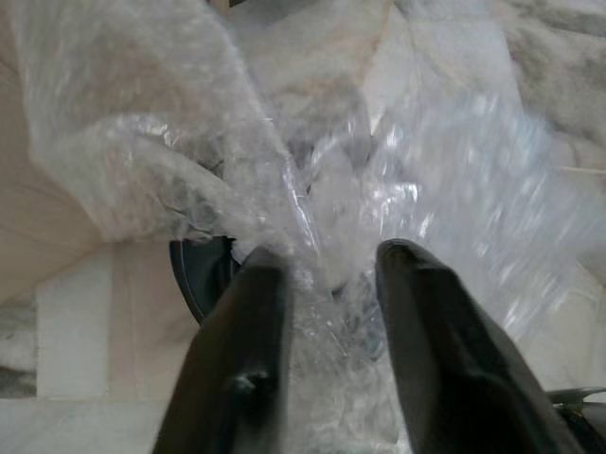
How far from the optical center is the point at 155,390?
62.3 cm

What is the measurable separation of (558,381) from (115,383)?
77.0 centimetres

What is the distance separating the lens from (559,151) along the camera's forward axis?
821mm

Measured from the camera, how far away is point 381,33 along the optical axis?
844mm

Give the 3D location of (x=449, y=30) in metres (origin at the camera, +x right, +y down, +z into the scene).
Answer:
(0.321, -0.443, 0.861)

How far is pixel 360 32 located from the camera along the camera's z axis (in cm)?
84.1

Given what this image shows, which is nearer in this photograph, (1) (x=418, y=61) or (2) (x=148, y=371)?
(2) (x=148, y=371)

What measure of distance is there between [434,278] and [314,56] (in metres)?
0.837

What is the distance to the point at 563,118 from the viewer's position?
2.773ft

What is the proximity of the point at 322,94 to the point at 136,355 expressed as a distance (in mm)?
605

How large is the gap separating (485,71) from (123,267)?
0.842m

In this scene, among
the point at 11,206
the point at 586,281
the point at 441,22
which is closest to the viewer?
the point at 11,206

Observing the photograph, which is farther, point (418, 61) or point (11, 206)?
point (418, 61)

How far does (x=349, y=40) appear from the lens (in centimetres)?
83.5

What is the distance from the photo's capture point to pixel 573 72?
0.877 meters

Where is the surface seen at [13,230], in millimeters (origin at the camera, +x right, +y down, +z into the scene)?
(-291, 3, 381)

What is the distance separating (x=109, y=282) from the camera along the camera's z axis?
0.650m

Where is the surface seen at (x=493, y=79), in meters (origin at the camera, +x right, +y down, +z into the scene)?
(0.413, -0.326, 0.844)

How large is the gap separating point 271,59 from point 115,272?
52.7 centimetres

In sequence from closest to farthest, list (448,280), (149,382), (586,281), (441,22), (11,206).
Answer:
(448,280), (11,206), (149,382), (586,281), (441,22)

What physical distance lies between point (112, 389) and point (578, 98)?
1104 millimetres

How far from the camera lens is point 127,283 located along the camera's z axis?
0.653m
